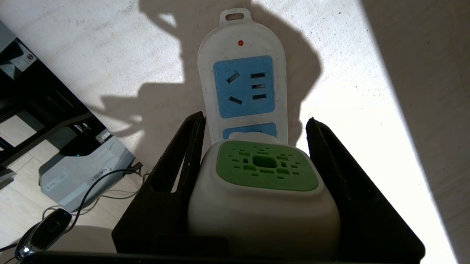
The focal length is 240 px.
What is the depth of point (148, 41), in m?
0.17
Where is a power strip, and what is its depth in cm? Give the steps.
Pixel: (240, 55)
Edges: (200, 77), (285, 75)
Apparent span = sqrt((285 - 200)**2 + (77 - 75)**2) = 85 px
Real span ~ 5.5 cm
Distance from the camera = focal length * real span / apparent span = 240 * 5.5 / 85 = 15.5 cm
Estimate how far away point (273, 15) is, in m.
0.16
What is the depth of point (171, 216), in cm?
7.2
